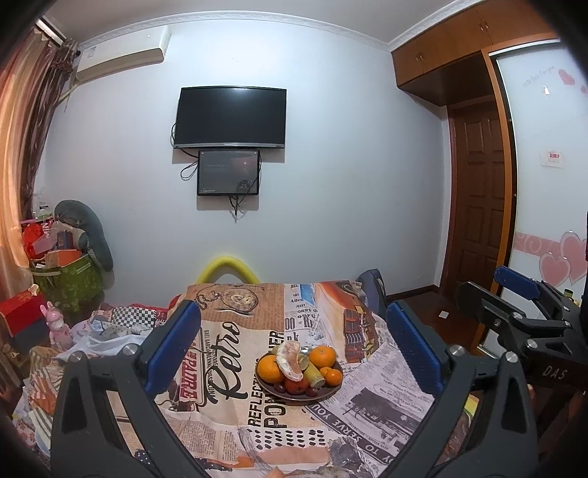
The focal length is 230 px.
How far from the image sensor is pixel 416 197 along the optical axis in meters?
1.851

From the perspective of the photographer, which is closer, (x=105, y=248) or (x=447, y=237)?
(x=105, y=248)

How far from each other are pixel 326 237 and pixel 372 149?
2.643ft

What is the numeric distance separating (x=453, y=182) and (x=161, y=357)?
2.458 metres

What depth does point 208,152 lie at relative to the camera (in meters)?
1.260

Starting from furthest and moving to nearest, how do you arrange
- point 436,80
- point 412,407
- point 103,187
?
point 436,80
point 103,187
point 412,407

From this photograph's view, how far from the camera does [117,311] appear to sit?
74.4 cm

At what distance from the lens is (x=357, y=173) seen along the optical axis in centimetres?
163.9

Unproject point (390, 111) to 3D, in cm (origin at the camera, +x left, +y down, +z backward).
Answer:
(-83.6, -108.5, -163.0)

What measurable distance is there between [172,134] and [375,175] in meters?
1.531

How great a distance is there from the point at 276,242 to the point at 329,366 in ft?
3.793

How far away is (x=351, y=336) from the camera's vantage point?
59.4 centimetres

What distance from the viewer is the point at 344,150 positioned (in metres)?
1.581

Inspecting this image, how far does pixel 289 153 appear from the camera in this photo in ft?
4.847

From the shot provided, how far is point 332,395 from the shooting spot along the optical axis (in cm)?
37.7

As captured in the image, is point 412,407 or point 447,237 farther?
point 447,237

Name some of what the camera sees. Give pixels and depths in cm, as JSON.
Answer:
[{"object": "peeled pomelo segment", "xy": [289, 360], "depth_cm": 40.5}, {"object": "newspaper-print tablecloth", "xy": [227, 371], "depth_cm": 42.7}, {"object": "plate", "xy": [294, 399], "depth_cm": 34.8}]

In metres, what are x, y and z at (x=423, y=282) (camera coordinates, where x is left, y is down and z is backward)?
(-1.357, 0.486, -2.087)
